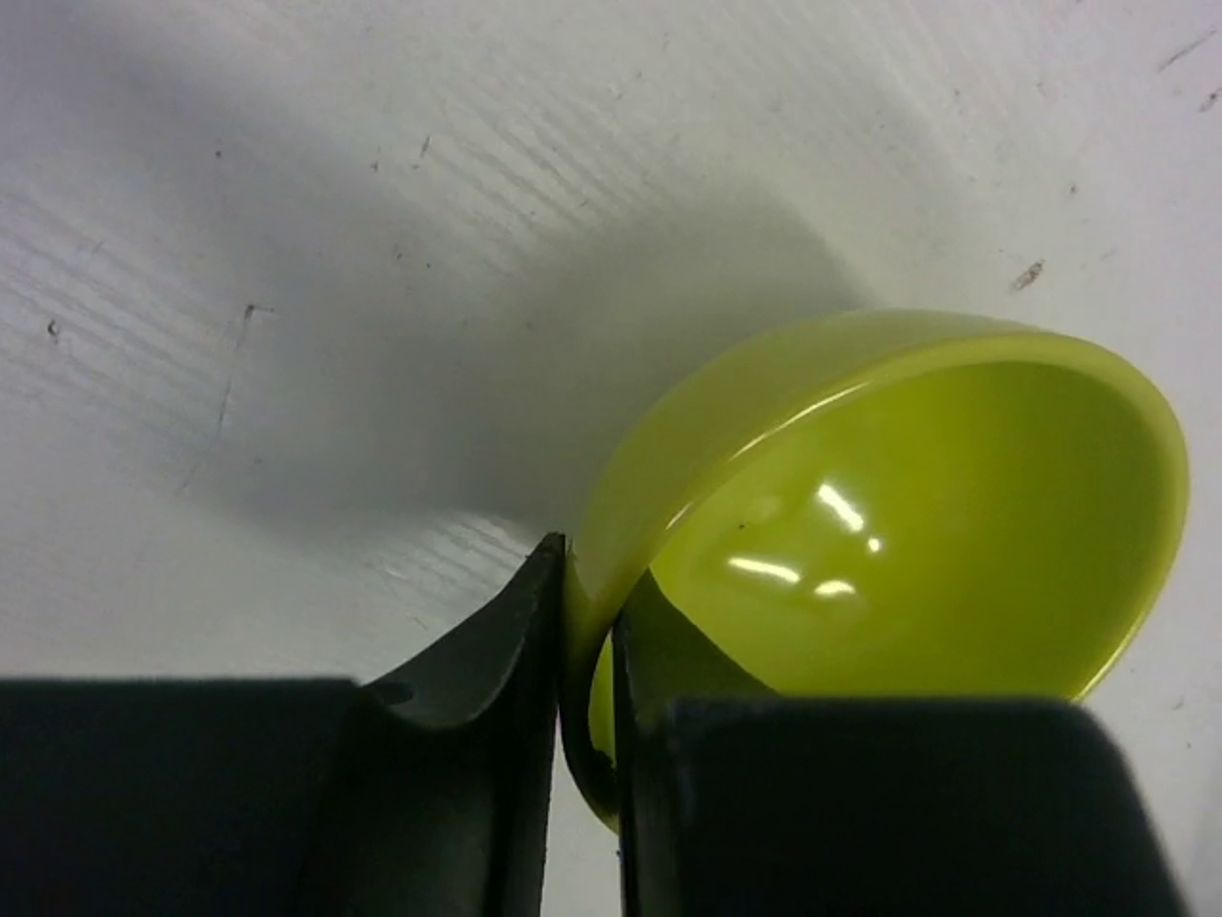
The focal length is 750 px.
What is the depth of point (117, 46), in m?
0.105
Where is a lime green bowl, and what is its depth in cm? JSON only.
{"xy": [892, 505], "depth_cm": 15.4}
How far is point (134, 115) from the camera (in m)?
0.109
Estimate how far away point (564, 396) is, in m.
0.148
